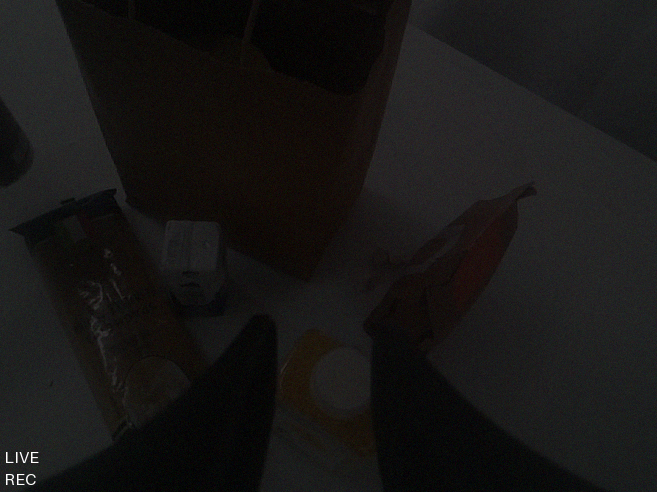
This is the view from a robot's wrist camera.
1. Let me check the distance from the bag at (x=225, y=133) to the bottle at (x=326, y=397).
17.5 cm
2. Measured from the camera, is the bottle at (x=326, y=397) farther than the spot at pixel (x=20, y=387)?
no
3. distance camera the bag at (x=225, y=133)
32.8 cm
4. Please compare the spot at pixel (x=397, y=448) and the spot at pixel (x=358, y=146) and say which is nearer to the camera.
the spot at pixel (x=397, y=448)
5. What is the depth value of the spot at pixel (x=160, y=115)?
34.0 cm
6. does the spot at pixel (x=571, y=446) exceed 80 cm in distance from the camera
no
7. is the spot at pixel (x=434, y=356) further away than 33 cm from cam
yes
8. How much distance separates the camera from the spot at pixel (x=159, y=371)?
40.2 cm
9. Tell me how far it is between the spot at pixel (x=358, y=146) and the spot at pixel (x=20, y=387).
33.7 cm
